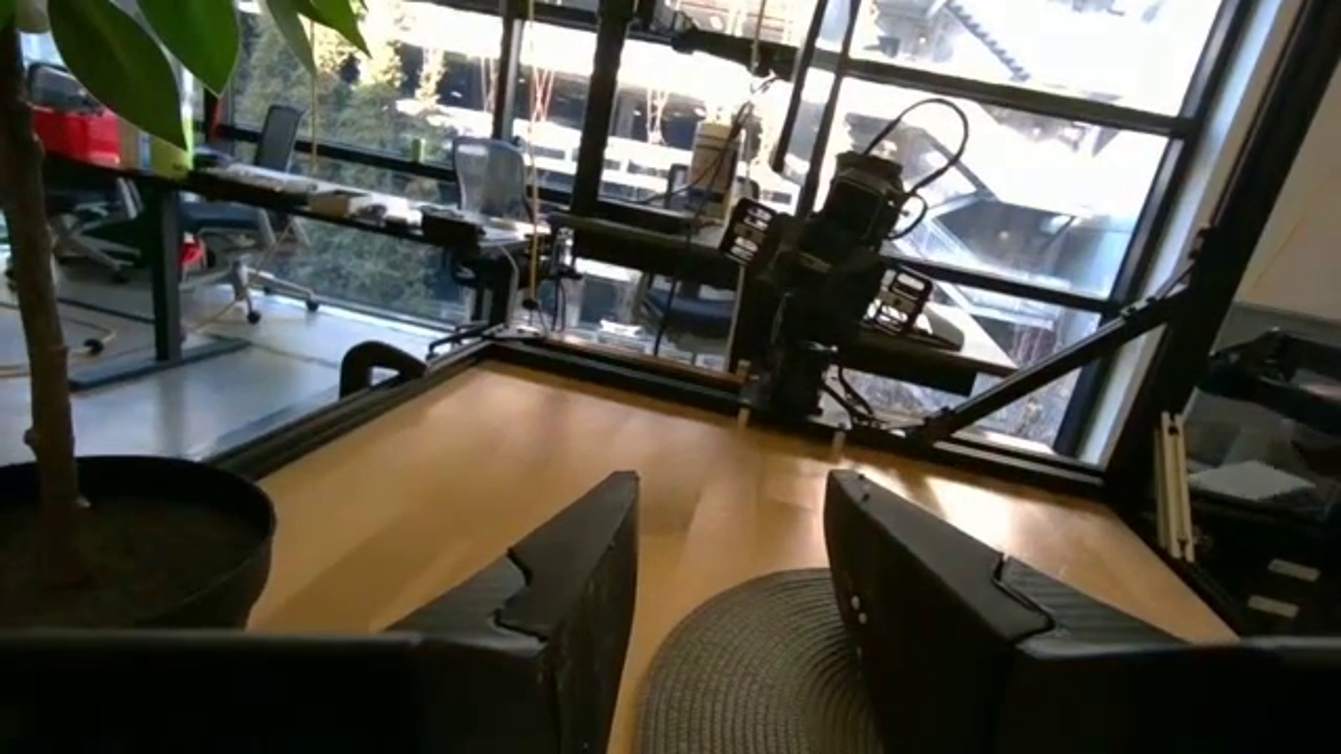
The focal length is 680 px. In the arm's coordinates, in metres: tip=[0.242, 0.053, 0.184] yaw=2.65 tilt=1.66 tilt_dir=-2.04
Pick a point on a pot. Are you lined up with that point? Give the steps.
Pot: at (126, 549)
Where the gripper would land if it went straight down: below the image
Error right in the image: about -0.190 m
Error up in the image: about 0.116 m
Image right, in the arm's axes = (cos(yaw), sin(yaw)) = (cos(2.65), sin(2.65)) = (-0.882, 0.472)
Image up, in the arm's axes = (-sin(yaw), cos(yaw)) = (-0.472, -0.882)
Move = error right * image right + error up * image up = -0.190 * (-0.882, 0.472) + 0.116 * (-0.472, -0.882) = (0.113, -0.192) m
Target = tip + move = (0.242, 0.053) + (0.113, -0.192) = (0.355, -0.139) m
Distance to move = sqrt(0.113^2 + (-0.192)^2) = 0.223 m
Lined up (within 0.02 m)? 0.223 >= 0.02, so no
